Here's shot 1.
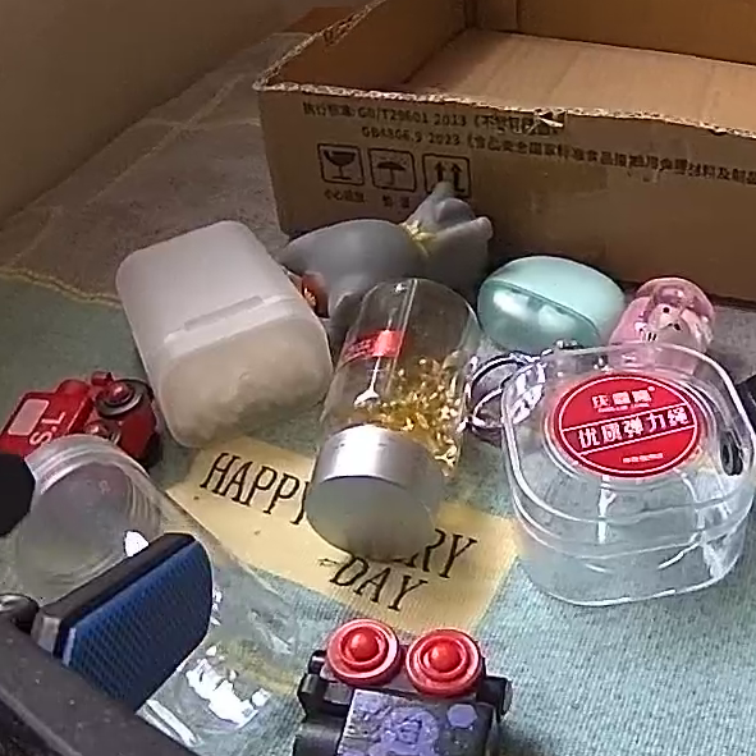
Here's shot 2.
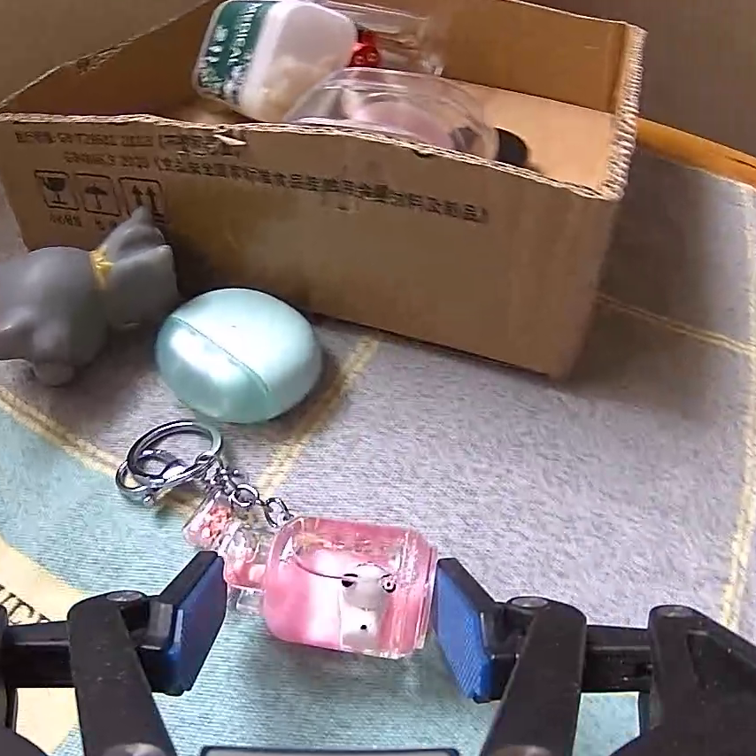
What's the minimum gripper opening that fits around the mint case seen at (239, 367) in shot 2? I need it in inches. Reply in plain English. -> Around 1.9 inches, I'd say.
